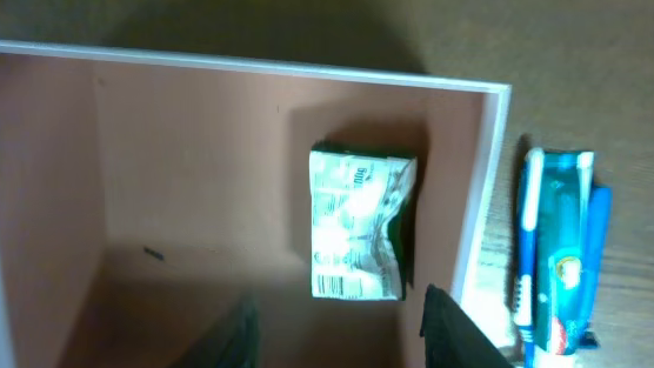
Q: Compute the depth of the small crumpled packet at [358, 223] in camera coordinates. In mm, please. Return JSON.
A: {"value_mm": 207}
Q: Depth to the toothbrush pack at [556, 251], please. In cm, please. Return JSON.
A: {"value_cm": 22.8}
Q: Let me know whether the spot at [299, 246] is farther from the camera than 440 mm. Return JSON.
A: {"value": false}
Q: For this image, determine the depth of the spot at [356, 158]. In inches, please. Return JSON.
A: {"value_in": 7.8}
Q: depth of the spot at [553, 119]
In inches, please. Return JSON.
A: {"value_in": 8.7}
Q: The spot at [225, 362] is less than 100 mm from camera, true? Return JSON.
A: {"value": true}
